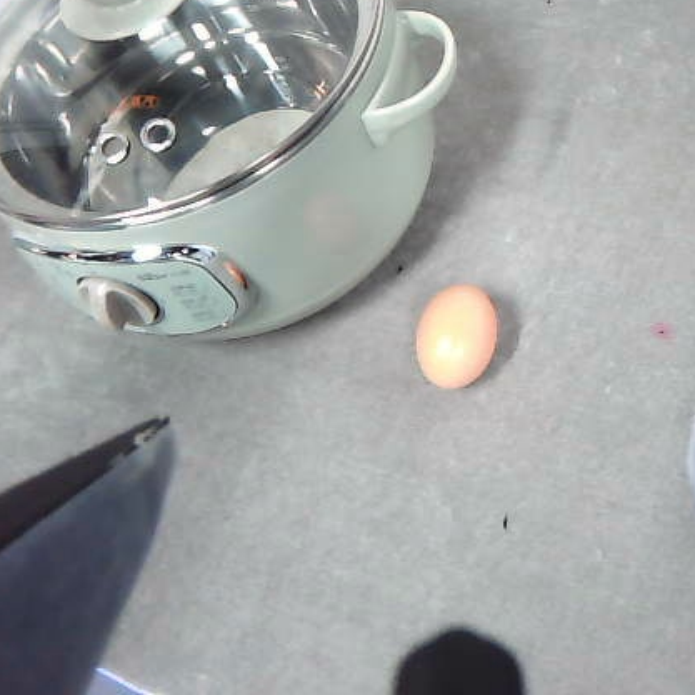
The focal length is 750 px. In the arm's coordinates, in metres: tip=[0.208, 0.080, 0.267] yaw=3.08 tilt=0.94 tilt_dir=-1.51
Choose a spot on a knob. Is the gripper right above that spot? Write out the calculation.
Knob: pixel (115, 304)
Spot straight below the gripper: (533, 639)
Error right in the picture ≈ -0.190 m
Error up in the picture ≈ 0.139 m
Picture right, in the arm's axes = (cos(yaw), sin(yaw)) = (cos(3.08), sin(3.08)) = (-0.998, 0.062)
Picture up, in the arm's axes = (-sin(yaw), cos(yaw)) = (-0.062, -0.998)
Move = error right × picture right + error up × picture up = -0.190 × (-0.998, 0.062) + 0.139 × (-0.062, -0.998) = (0.181, -0.151) m
Goal = tip + move = (0.208, 0.080) + (0.181, -0.151) = (0.389, -0.071) m
Distance to move = √(0.181² + (-0.151)²) = 0.236 m
Lined up (within 0.02 m)? 0.236 ≥ 0.02, so no
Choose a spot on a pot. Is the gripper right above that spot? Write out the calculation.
Pot: pixel (187, 107)
Spot straight below the gripper: (533, 639)
Error right in the picture ≈ -0.202 m
Error up in the picture ≈ 0.307 m
Picture right, in the arm's axes = (cos(yaw), sin(yaw)) = (cos(3.08), sin(3.08)) = (-0.998, 0.062)
Picture up, in the arm's axes = (-sin(yaw), cos(yaw)) = (-0.062, -0.998)
Move = error right × picture right + error up × picture up = -0.202 × (-0.998, 0.062) + 0.307 × (-0.062, -0.998) = (0.183, -0.319) m
Goal = tip + move = (0.208, 0.080) + (0.183, -0.319) = (0.391, -0.239) m
Distance to move = √(0.183² + (-0.319)²) = 0.368 m
Lined up (within 0.02 m)? 0.368 ≥ 0.02, so no
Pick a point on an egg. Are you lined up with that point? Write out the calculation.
Egg: pixel (457, 332)
Spot straight below the gripper: (533, 639)
Error right in the picture ≈ -0.030 m
Error up in the picture ≈ 0.139 m
Picture right, in the arm's axes = (cos(yaw), sin(yaw)) = (cos(3.08), sin(3.08)) = (-0.998, 0.062)
Picture up, in the arm's axes = (-sin(yaw), cos(yaw)) = (-0.062, -0.998)
Move = error right × picture right + error up × picture up = -0.030 × (-0.998, 0.062) + 0.139 × (-0.062, -0.998) = (0.021, -0.141) m
Goal = tip + move = (0.208, 0.080) + (0.021, -0.141) = (0.229, -0.061) m
Distance to move = √(0.021² + (-0.141)²) = 0.143 m
Lined up (within 0.02 m)? 0.143 ≥ 0.02, so no
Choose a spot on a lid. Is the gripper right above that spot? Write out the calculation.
Lid: pixel (175, 45)
Spot straight below the gripper: (533, 639)
Error right in the picture ≈ -0.196 m
Error up in the picture ≈ 0.322 m
Picture right, in the arm's axes = (cos(yaw), sin(yaw)) = (cos(3.08), sin(3.08)) = (-0.998, 0.062)
Picture up, in the arm's axes = (-sin(yaw), cos(yaw)) = (-0.062, -0.998)
Move = error right × picture right + error up × picture up = -0.196 × (-0.998, 0.062) + 0.322 × (-0.062, -0.998) = (0.176, -0.334) m
Goal = tip + move = (0.208, 0.080) + (0.176, -0.334) = (0.384, -0.254) m
Distance to move = √(0.176² + (-0.334)²) = 0.378 m
Lined up (within 0.02 m)? 0.378 ≥ 0.02, so no
